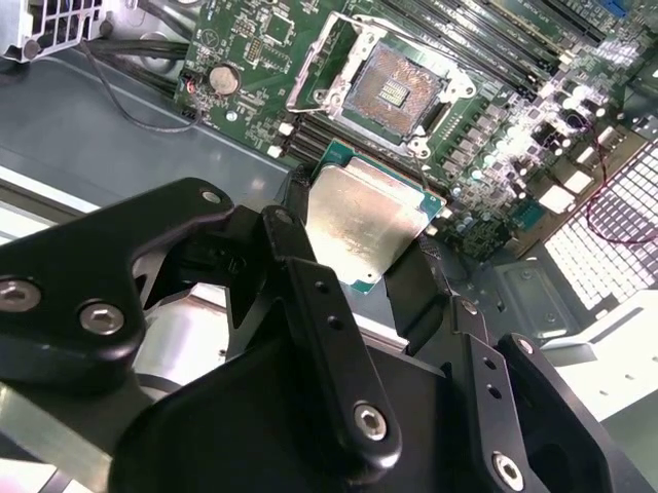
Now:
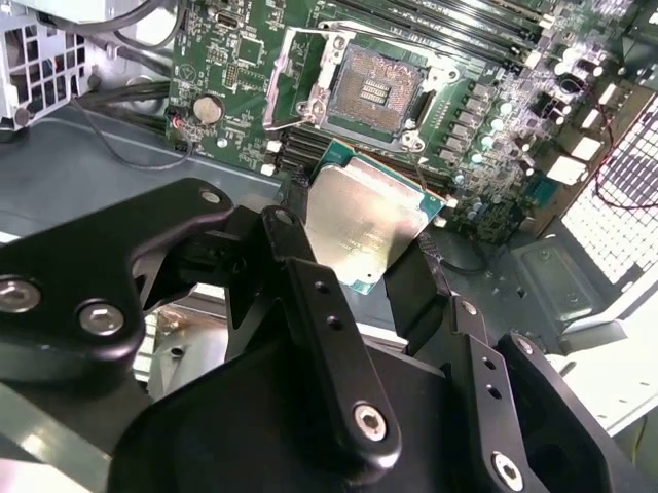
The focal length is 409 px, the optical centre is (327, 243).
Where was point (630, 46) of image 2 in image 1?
[629, 95]
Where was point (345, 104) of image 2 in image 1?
[363, 100]
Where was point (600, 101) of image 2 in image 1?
[598, 140]
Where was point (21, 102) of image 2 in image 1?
[33, 33]
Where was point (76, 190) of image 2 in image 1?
[78, 138]
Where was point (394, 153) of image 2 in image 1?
[399, 156]
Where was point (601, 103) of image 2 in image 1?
[597, 142]
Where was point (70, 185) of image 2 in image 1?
[72, 131]
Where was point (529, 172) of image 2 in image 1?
[522, 195]
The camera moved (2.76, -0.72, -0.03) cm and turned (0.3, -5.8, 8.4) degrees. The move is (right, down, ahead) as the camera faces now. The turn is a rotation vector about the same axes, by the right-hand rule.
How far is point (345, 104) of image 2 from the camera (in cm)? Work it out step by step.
In image 1: (363, 100)
Lens distortion: small
With the camera's turn undone = (363, 100) rotated by (-0.3, 5.8, -8.4) degrees = (383, 94)
Disparity in x = 383 − 345 = 38 px
Pixels from centre = 383 − 327 = 56 px
Depth = (focal length × move right − pixels from centre × move ahead) / disparity = (409 × 2.76 − 56 × (-0.03)) / 38 = (1128.84 − (-1.68)) / 38 = 1130.52 / 38 = 29.8 cm
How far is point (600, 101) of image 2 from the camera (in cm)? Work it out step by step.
In image 1: (598, 140)
Lens distortion: small
With the camera's turn undone = (598, 140) rotated by (-0.3, 5.8, -8.4) degrees = (642, 90)
Disparity in x = 642 − 600 = 42 px
Pixels from centre = 642 − 327 = 315 px
Depth = (focal length × move right − pixels from centre × move ahead) / disparity = (409 × 2.76 − 315 × (-0.03)) / 42 = (1128.84 − (-9.45)) / 42 = 1138.29 / 42 = 27.1 cm
